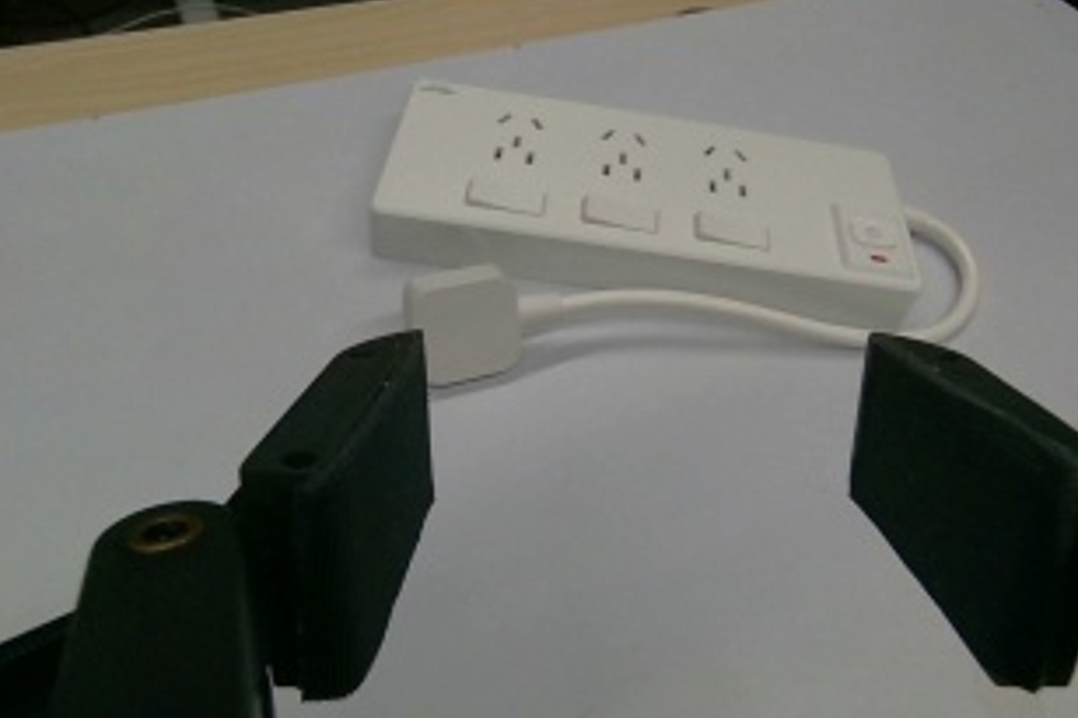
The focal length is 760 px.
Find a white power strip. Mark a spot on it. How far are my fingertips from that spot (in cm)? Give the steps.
Where the fingertips would meet: at (659, 395), depth ≈ 11.2 cm
White power strip: at (558, 190), depth ≈ 29.8 cm
Ahead = object depth - fingertip depth = 29.8 - 11.2 = 18.6 cm
Right of the fingertips ≈ -2.3 cm
Down from the fingertips ≈ -7.7 cm
Distance = √(ahead² + right² + down²) = √(18.6² + (-2.3)² + (-7.7)²) = 20.3 cm
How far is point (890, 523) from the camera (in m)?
0.100
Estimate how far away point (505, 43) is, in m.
0.433
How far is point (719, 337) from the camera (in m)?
0.295
